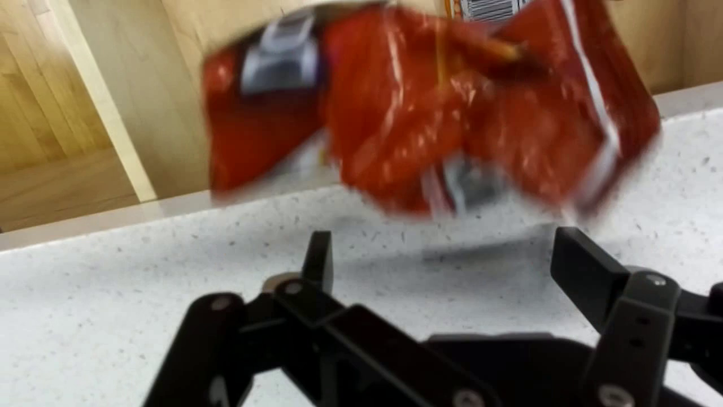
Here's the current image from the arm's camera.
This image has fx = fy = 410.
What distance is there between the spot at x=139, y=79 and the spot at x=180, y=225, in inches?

It's about 4.8 in.

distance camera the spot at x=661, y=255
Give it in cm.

About 16.4 cm from the camera.

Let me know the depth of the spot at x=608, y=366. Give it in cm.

The spot at x=608, y=366 sits about 7.8 cm away.

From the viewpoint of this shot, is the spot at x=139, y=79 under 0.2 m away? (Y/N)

N

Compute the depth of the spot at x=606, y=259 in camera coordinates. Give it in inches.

About 5.2 in from the camera.

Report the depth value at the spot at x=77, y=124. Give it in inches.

About 44.6 in.

